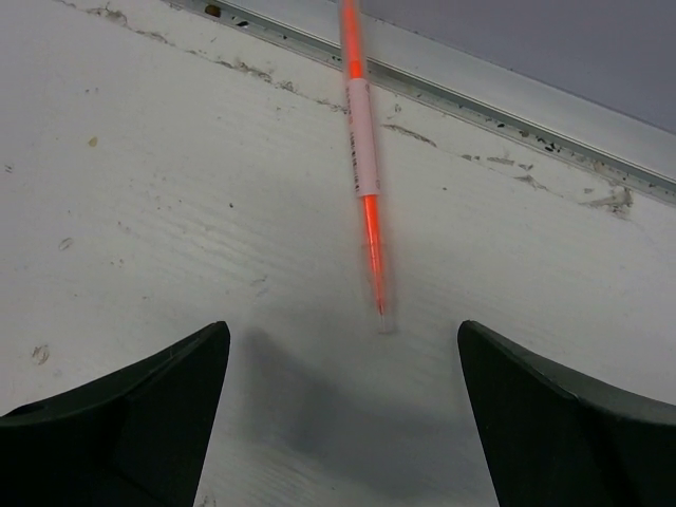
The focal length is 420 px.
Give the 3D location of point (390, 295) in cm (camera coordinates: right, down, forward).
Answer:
(1.7, 1.4, 16.2)

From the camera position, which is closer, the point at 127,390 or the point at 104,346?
the point at 127,390

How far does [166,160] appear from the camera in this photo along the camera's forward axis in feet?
0.569

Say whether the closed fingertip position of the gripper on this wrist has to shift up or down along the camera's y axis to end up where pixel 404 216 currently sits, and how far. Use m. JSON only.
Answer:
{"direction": "up", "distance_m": 0.035}

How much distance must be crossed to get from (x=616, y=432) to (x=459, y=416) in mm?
99

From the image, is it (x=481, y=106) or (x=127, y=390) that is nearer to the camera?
(x=127, y=390)

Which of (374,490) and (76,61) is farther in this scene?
(76,61)

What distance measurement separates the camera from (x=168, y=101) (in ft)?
0.580

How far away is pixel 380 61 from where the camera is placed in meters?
0.177

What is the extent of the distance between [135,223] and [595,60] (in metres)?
0.188

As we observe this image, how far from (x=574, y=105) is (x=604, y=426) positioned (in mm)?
146

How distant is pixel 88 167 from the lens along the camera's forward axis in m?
0.175

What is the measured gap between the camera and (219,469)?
0.157 meters

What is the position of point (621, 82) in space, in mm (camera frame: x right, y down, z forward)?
(102, -66, 153)

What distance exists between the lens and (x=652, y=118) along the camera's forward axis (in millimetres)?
162

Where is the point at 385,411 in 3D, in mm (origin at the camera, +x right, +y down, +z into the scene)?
(15, 57, 157)

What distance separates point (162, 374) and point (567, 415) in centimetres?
8.5

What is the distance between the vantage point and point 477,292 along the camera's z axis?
0.528 ft

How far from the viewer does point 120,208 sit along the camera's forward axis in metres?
0.172

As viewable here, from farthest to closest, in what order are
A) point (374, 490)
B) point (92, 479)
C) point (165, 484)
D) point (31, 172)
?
point (31, 172) > point (374, 490) > point (165, 484) > point (92, 479)

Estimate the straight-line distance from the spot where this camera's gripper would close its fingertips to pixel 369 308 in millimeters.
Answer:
16

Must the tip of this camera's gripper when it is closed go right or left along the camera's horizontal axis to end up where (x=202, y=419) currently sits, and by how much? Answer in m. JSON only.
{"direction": "left", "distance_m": 0.041}

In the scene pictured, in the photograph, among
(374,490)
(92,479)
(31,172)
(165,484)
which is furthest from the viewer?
(31,172)

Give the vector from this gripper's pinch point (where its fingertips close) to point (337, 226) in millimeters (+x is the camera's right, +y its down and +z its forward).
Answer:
(-2, -31, 17)

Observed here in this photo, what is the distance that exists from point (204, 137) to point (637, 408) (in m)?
0.169

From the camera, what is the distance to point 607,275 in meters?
0.159

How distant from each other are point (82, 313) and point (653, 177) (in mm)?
238
